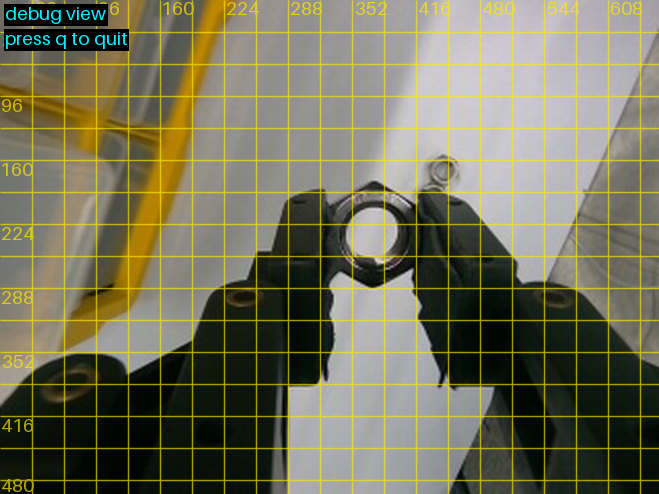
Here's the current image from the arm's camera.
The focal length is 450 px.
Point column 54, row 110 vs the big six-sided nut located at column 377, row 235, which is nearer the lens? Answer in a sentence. Point column 54, row 110 is in front.
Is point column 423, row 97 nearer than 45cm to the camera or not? Yes.
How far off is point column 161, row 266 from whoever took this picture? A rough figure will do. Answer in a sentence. It's about 37cm away.
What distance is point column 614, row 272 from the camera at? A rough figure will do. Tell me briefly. 34cm, roughly.
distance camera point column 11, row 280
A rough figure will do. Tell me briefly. Maybe 22cm.
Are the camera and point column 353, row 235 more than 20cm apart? Yes.
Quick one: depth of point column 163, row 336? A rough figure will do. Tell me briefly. Around 38cm.
